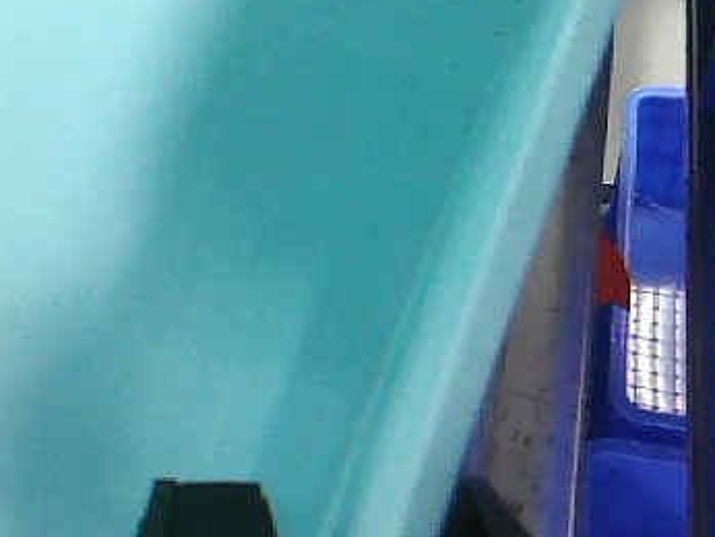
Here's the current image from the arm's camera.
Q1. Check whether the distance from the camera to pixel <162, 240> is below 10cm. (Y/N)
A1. N

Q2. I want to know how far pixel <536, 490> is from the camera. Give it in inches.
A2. 13.5in

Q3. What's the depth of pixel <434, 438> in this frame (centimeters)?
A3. 10.0cm

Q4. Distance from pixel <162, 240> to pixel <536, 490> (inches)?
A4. 7.5in

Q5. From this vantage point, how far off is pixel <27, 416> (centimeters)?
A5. 19.1cm

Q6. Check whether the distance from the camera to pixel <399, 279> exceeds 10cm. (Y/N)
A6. Y

